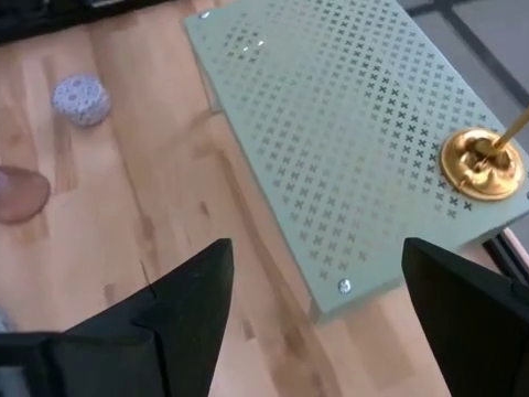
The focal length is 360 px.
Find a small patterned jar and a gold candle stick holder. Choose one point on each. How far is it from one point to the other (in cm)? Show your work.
Small patterned jar: at (79, 99), depth ≈ 43.4 cm
Gold candle stick holder: at (484, 171), depth ≈ 27.7 cm
Offset in the image plane ≈ 42.1 cm
Depth offset = 43.4 − 27.7 = 15.7 cm
Total distance = √(offset in the image plane² + depth offset²) = √(42.1² + 15.7²) = 44.9 cm
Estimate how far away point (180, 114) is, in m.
0.48
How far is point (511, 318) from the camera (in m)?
0.06
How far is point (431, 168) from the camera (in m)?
0.29
